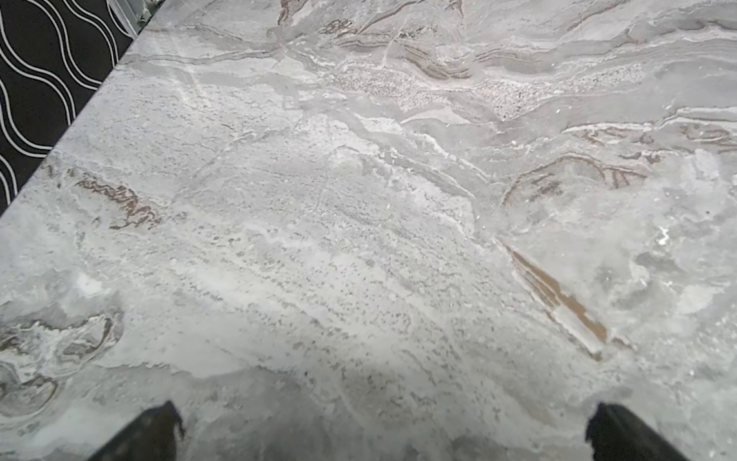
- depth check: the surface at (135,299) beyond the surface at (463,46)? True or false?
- False
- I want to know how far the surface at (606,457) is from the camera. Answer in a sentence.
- That's 0.094m.
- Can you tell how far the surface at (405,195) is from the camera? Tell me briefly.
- Looks like 0.210m.
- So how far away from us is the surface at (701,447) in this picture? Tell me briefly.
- Depth: 0.135m.
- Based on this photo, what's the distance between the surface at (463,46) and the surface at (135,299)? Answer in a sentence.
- The distance is about 0.228m.
